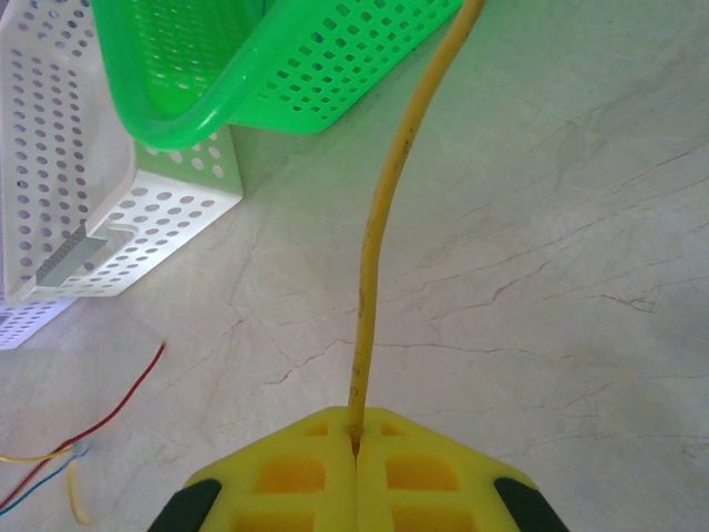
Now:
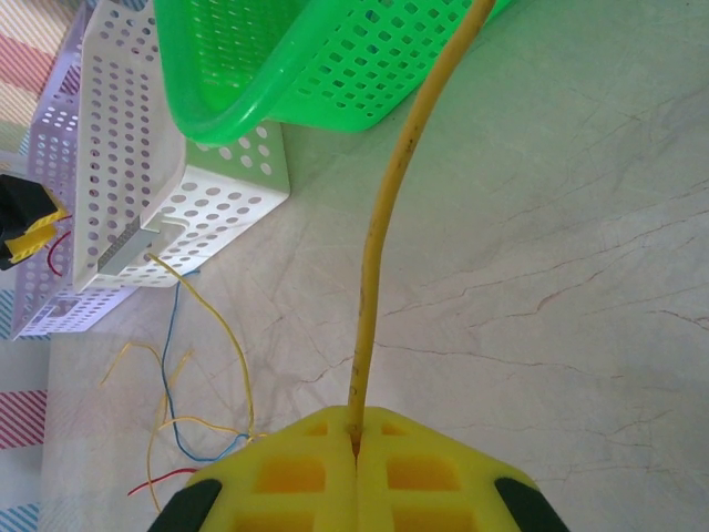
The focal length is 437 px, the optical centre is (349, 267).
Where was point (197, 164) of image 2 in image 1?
[148, 168]
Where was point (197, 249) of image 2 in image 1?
[146, 256]
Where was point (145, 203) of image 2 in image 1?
[83, 208]
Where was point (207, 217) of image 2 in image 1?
[157, 222]
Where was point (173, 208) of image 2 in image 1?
[121, 215]
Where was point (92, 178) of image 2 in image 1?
[20, 183]
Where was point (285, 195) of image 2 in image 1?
[238, 198]
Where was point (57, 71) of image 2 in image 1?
out of view
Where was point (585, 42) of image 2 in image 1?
[524, 52]
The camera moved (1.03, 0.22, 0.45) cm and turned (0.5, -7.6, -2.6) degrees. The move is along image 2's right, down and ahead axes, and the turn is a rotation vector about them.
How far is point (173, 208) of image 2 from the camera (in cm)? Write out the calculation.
In image 1: (121, 215)
Lens distortion: small
Corrected for the turn = (121, 215) rotated by (-0.5, 7.6, 2.6) degrees = (193, 213)
Shift in x = 193 - 173 = 20 px
Pixels from centre = 193 - 349 = -156 px
Depth = (focal length × move right - pixels from centre × move ahead) / shift = (437 × 1.03 - (-156) × 0.45) / 20 = (450.11 - (-70.2)) / 20 = 520.31 / 20 = 26.0 cm
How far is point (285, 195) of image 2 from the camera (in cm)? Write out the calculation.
In image 1: (238, 198)
Lens distortion: small
Corrected for the turn = (238, 198) rotated by (-0.5, 7.6, 2.6) degrees = (301, 200)
Shift in x = 301 - 285 = 16 px
Pixels from centre = 301 - 349 = -48 px
Depth = (focal length × move right - pixels from centre × move ahead) / shift = (437 × 1.03 - (-48) × 0.45) / 16 = (450.11 - (-21.6)) / 16 = 471.71 / 16 = 29.5 cm
